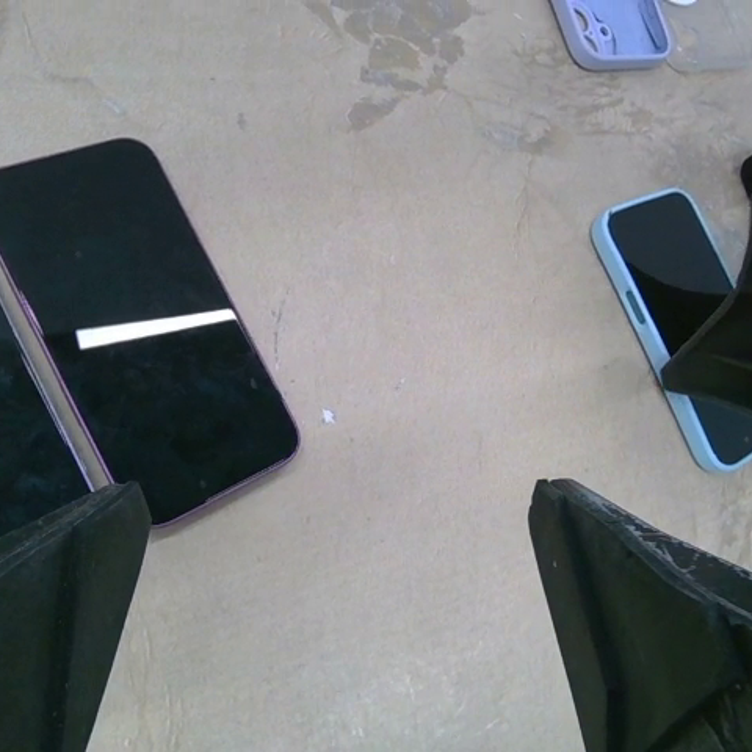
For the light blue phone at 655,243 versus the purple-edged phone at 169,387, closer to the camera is the purple-edged phone.
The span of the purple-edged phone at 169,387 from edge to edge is 6.9 cm.
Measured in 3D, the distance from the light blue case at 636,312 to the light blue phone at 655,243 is 4.3 cm.
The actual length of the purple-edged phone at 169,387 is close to 14.4 cm.
